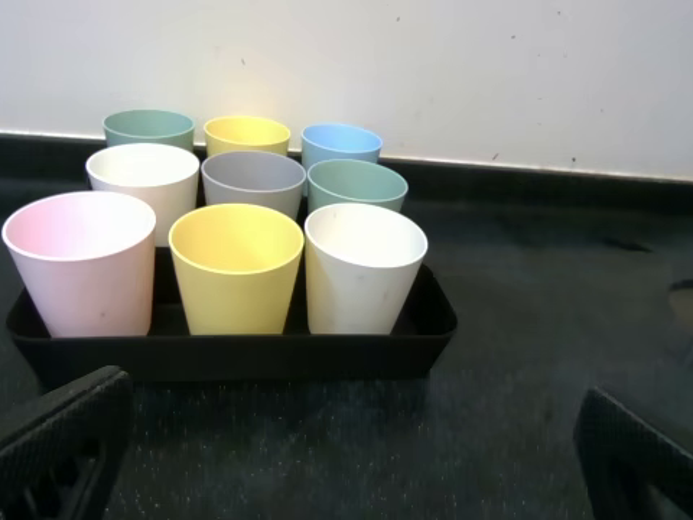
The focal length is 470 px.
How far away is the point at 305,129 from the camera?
44.4 cm

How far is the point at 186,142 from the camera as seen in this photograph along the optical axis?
0.396 meters

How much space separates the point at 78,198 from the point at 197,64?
226mm

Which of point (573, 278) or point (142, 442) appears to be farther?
point (573, 278)

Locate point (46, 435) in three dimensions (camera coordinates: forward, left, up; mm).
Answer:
(76, 50, -29)

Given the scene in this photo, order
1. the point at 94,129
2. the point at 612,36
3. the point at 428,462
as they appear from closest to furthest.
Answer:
the point at 428,462 < the point at 94,129 < the point at 612,36

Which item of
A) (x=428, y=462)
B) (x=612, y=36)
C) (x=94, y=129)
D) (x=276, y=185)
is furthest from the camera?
(x=612, y=36)

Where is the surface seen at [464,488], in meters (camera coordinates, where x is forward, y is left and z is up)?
(0.246, -0.062, -0.120)

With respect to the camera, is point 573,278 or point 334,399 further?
point 573,278

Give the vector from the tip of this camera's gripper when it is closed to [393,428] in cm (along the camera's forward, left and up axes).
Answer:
(17.7, -3.0, -6.2)

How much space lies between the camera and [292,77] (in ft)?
1.496

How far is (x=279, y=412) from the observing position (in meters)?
0.270

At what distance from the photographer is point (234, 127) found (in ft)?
1.453

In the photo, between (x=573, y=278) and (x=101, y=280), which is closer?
(x=101, y=280)

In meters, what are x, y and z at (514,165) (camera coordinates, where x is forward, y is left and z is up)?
(0.552, -0.196, 0.110)

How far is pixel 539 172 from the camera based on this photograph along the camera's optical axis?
0.549m

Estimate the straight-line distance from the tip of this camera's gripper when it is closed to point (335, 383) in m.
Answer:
0.202

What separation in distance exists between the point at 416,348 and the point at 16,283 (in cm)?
28.9

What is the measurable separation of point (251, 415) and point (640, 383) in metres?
0.275

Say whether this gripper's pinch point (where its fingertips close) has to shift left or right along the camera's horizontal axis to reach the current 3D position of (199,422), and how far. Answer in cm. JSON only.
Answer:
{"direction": "left", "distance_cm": 7.8}

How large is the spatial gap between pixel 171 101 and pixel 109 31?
0.252 feet

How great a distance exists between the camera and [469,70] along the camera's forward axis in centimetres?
48.4

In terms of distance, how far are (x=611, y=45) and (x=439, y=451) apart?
46.3cm

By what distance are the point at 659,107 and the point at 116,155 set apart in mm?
576

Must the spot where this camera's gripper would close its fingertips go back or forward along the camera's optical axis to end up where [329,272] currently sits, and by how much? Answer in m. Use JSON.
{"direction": "forward", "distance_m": 0.163}

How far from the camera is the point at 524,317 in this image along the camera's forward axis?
1.272ft

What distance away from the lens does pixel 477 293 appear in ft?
1.337
